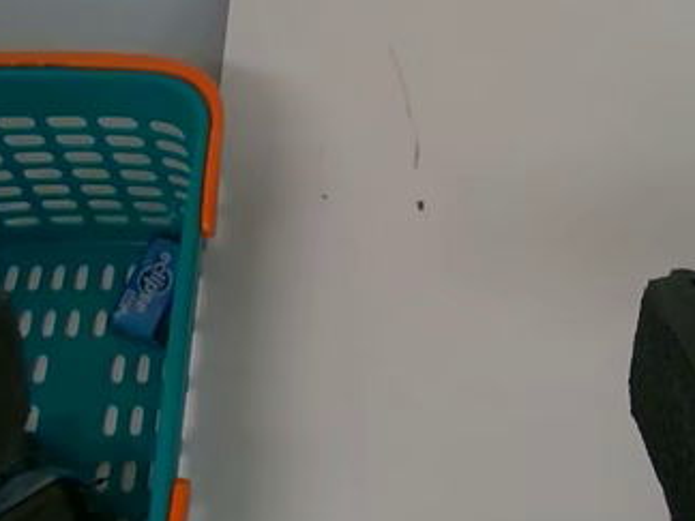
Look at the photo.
**Question:** what is the distance from camera to the spot at pixel [106, 159] minus the distance to the spot at pixel [421, 367]
I need it in inches.
**Answer:** 4.4 inches.

**Question:** What margin of depth does the spot at pixel [119, 299] have over the spot at pixel [206, 198] in inches?
**Answer:** 7.2 inches.

**Question:** Under 40 inches from the camera, the spot at pixel [472, 303]?
**Answer:** Yes.

**Question:** How far would I have to move to get from the spot at pixel [106, 159] to the spot at pixel [472, 303] in a straight line in inches?
**Answer:** 10.7 inches.

**Question:** How far is the spot at pixel [183, 386] from where the picture was taken in inches?
**Answer:** 16.3 inches.

**Question:** Determine the distance from the spot at pixel [119, 299] to the spot at pixel [183, 386]. I need it in inches.
**Answer:** 8.8 inches.

